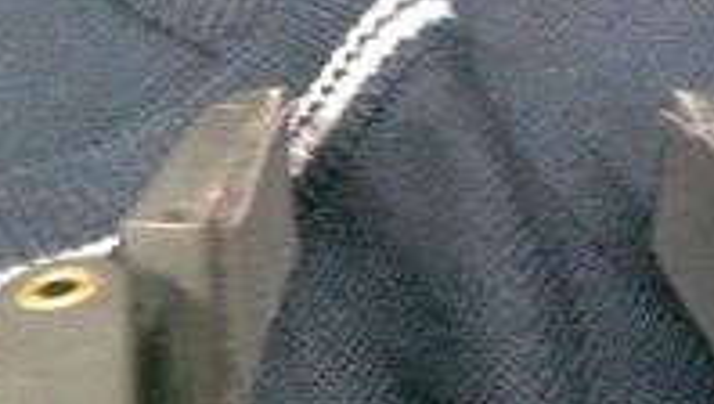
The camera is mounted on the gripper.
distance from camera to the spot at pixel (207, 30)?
10.8 cm

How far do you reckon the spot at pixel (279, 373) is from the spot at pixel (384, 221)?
2.2 cm

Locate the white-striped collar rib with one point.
(373, 48)

